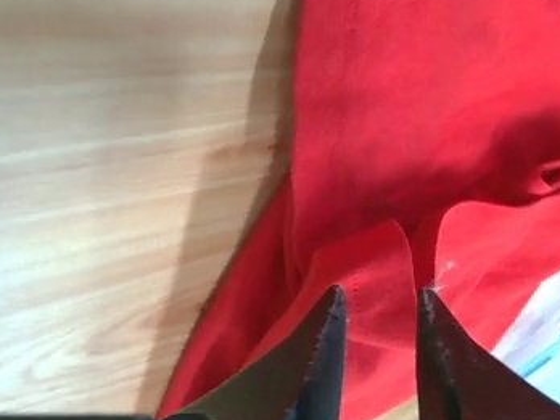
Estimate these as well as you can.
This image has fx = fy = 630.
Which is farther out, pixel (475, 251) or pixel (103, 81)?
pixel (475, 251)
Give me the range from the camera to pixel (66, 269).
about 17.3 centimeters
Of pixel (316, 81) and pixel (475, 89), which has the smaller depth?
pixel (316, 81)
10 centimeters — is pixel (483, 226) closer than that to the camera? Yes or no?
no
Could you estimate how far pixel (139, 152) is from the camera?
about 16.0 centimeters
